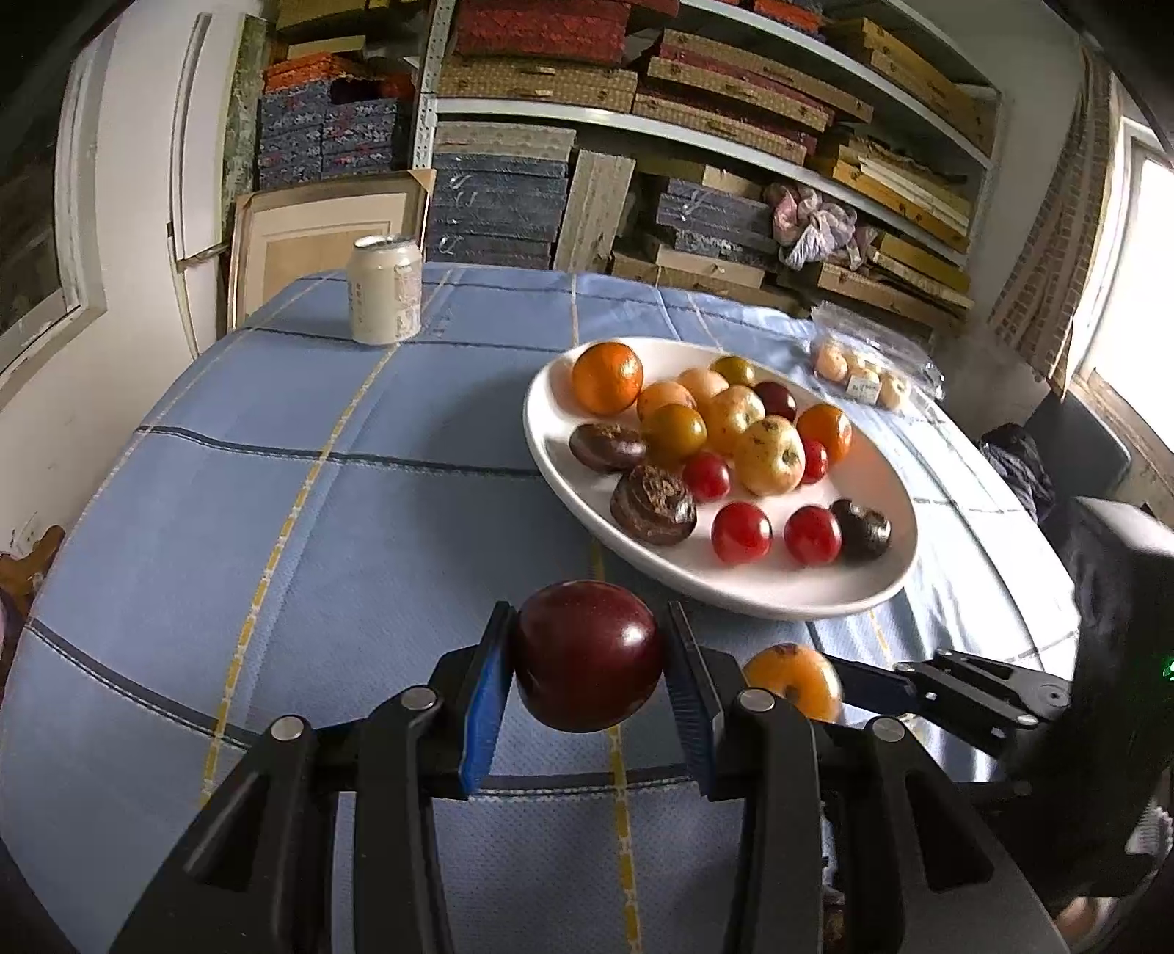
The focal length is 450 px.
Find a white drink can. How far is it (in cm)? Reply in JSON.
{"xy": [385, 269], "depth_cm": 29.0}
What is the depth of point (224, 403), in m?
0.242
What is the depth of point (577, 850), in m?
0.119
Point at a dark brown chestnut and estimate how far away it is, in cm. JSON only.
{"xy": [609, 448], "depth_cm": 22.4}
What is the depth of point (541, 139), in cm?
94.2
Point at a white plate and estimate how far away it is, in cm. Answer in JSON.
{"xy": [772, 588], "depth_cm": 20.6}
